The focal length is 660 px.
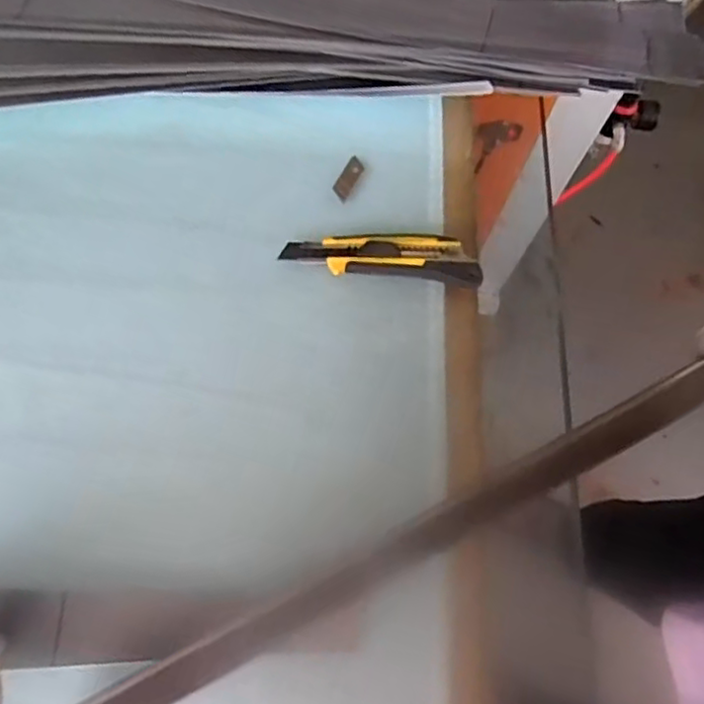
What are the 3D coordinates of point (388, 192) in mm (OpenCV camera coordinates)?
(32, -143, 587)

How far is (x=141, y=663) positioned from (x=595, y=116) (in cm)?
85.7

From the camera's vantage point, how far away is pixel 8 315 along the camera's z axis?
1.779ft

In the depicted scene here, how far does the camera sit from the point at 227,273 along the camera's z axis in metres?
0.554

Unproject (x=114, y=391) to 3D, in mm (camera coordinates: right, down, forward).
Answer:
(-188, 31, 517)

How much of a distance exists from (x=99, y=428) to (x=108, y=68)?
33.8 centimetres

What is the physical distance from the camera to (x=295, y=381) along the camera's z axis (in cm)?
53.4

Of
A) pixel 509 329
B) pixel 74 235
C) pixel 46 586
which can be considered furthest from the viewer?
pixel 509 329

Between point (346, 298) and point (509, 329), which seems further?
point (509, 329)

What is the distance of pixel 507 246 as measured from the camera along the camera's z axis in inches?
52.71

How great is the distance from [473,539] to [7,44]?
59.9cm

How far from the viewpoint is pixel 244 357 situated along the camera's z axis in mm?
535

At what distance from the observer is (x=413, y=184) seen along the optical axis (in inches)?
23.28

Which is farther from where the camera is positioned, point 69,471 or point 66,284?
point 66,284

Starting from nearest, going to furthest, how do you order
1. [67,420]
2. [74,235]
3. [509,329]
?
[67,420] → [74,235] → [509,329]

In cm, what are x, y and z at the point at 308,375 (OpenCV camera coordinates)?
(-3.6, 1.9, 53.7)

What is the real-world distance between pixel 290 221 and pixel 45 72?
0.896 ft

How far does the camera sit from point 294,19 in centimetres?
60.5

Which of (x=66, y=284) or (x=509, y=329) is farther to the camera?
(x=509, y=329)

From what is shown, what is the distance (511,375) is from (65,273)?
39.49 inches

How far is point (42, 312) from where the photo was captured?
1.783 ft

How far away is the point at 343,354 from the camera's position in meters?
0.545

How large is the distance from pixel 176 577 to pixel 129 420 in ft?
0.405
